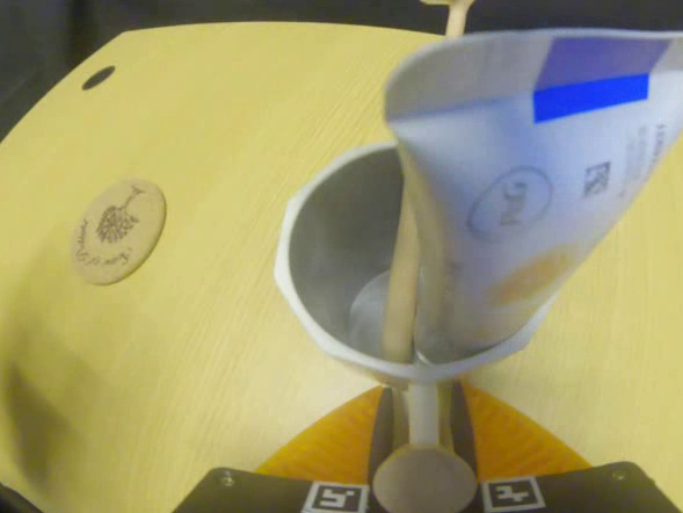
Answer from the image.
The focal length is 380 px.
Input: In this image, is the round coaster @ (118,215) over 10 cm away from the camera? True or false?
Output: true
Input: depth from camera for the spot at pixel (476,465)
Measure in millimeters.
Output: I'd say 80 mm.
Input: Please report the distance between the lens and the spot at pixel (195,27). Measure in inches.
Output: About 16.8 in.
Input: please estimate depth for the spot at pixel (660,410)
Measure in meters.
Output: Roughly 0.124 m from the viewpoint.
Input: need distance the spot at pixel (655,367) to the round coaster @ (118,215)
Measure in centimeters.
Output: My estimate is 36.6 cm.
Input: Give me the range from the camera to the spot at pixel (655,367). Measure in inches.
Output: It's roughly 5.4 in from the lens.
